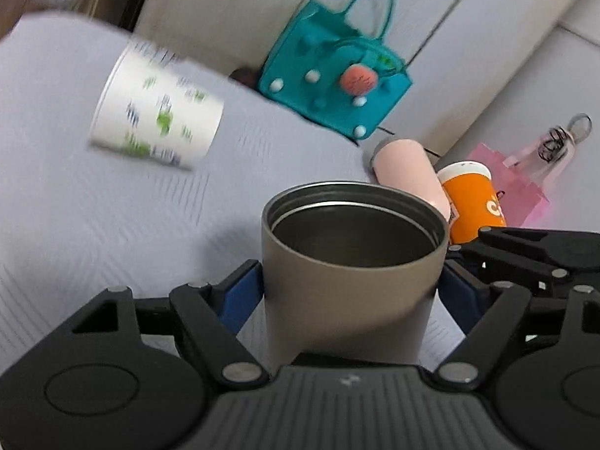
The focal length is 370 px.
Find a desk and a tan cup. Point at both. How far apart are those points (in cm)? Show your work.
Desk: at (47, 195), depth ≈ 15.9 cm
Tan cup: at (350, 269), depth ≈ 11.0 cm
Gap across the image ≈ 17.5 cm
Depth gap = 15.9 − 11.0 = 4.9 cm
Distance = √(gap across the image² + depth gap²) = √(17.5² + 4.9²) = 18.2 cm
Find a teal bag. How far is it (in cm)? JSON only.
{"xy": [333, 72], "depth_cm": 75.6}
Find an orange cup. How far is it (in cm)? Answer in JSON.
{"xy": [474, 203], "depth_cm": 41.3}
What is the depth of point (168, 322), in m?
0.089
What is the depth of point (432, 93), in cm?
110.2
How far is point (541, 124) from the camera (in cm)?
99.9
